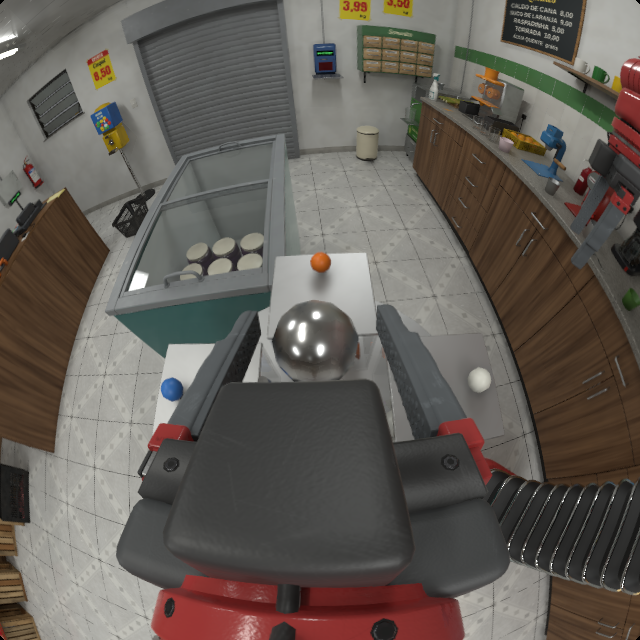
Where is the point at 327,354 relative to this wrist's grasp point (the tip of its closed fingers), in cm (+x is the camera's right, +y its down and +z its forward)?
(0.5, 1.5, -5.1)

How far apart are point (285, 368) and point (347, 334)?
0.033 m

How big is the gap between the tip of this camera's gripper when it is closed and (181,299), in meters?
0.655

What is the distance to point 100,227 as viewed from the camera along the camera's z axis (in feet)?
8.246

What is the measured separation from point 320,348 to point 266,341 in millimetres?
277

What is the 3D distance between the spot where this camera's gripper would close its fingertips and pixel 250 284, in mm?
564

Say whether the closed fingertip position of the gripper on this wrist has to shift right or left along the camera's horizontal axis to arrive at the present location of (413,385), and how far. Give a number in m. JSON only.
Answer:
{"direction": "right", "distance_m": 0.036}

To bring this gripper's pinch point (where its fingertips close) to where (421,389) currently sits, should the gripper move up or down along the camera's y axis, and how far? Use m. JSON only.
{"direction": "down", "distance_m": 0.025}

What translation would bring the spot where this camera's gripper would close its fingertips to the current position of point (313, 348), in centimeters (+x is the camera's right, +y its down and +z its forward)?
(-0.1, 1.2, -5.2)

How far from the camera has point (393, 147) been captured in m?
2.781

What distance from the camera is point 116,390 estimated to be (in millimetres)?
1450

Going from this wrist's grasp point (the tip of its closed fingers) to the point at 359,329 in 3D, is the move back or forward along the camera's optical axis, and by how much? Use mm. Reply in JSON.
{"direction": "forward", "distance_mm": 97}

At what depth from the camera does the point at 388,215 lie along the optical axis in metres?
2.137

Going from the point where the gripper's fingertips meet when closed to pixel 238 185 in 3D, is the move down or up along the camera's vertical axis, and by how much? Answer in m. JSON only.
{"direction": "up", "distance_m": 0.546}

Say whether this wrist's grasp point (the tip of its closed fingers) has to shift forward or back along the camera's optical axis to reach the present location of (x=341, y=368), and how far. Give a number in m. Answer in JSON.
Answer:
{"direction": "back", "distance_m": 0.044}

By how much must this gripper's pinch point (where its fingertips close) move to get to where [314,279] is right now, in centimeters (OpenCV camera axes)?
(-0.5, -4.5, 13.2)

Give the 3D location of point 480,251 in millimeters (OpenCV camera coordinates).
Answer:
(1096, -468, 1587)

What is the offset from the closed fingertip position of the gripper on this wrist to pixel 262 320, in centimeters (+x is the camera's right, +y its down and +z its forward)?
(-8.5, 0.1, 23.2)

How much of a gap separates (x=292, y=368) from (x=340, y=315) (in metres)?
0.033

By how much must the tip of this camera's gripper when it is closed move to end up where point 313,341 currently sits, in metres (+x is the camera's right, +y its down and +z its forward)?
(-0.001, 0.009, -0.052)
